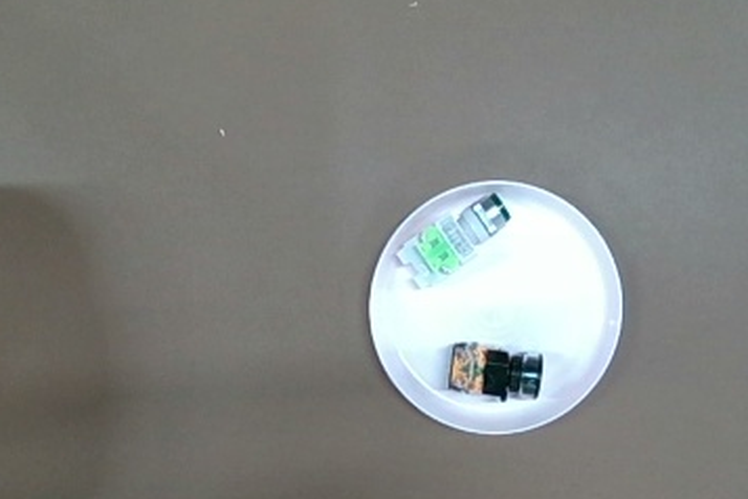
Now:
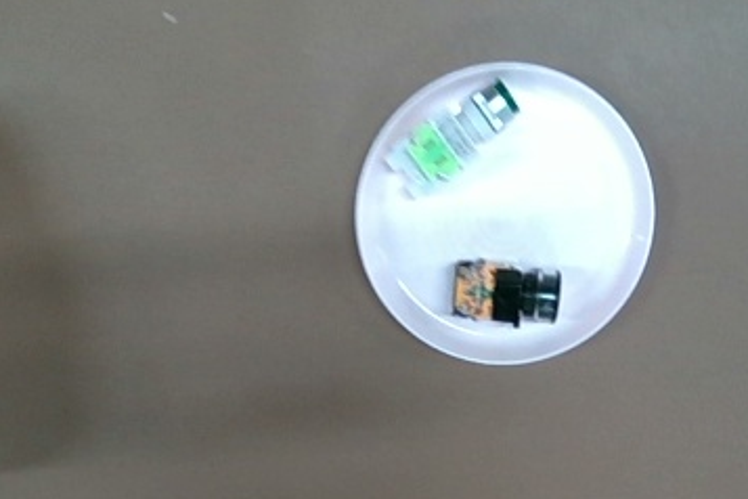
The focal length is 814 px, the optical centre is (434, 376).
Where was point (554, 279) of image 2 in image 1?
[536, 361]
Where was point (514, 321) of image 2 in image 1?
[501, 396]
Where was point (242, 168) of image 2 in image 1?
[272, 258]
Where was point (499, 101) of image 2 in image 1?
[494, 210]
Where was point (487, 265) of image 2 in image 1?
[479, 346]
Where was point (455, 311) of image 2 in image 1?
[451, 385]
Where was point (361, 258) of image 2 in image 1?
[372, 338]
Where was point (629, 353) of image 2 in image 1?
[602, 429]
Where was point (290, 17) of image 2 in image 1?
[322, 137]
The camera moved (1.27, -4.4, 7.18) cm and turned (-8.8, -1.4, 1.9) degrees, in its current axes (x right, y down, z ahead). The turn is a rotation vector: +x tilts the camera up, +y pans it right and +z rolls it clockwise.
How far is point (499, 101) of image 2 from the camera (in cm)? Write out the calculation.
Same point in image 1: (494, 210)
Lens distortion: small
With the camera's turn undone = (494, 210) rotated by (8.8, 1.4, -1.9) degrees = (509, 72)
Shift in y = 72 - 101 = -29 px
Pixels from centre = 72 - 376 = -304 px
Depth = (focal length · move down - pixels from centre · move ahead) / shift = (814 · (-4.4) - (-304) · 7.18) / (-29) = (-3581.6 - (-2182.72)) / (-29) = -1398.88 / (-29) = 48.2 cm
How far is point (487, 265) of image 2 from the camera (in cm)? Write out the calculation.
Same point in image 1: (479, 346)
Lens distortion: small
With the camera's turn undone = (479, 346) rotated by (8.8, 1.4, -1.9) degrees = (497, 217)
Shift in y = 217 - 265 = -48 px
Pixels from centre = 217 - 376 = -159 px
Depth = (focal length · move down - pixels from centre · move ahead) / shift = (814 · (-4.4) - (-159) · 7.18) / (-48) = (-3581.6 - (-1141.62)) / (-48) = -2439.98 / (-48) = 50.8 cm
